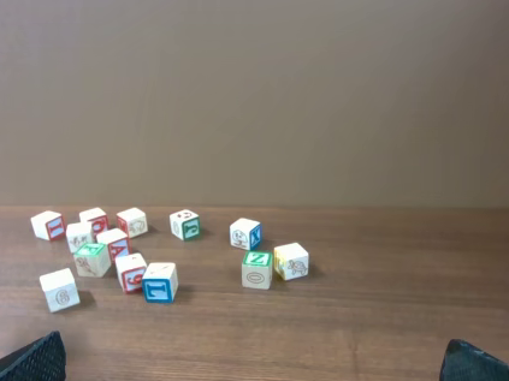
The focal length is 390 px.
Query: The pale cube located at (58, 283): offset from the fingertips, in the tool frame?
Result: 20.3 centimetres to the left, 15.9 centimetres down, 26.2 centimetres forward
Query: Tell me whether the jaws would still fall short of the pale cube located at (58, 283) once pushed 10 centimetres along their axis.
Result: yes
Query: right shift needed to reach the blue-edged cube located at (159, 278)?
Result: no
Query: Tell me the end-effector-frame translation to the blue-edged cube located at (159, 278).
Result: 10.0 centimetres to the left, 15.8 centimetres down, 27.1 centimetres forward
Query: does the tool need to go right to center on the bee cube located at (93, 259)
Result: no
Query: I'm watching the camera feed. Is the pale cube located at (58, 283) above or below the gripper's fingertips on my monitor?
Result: above
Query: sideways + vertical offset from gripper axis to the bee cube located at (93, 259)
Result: 18.9 centimetres to the left, 16.4 centimetres down
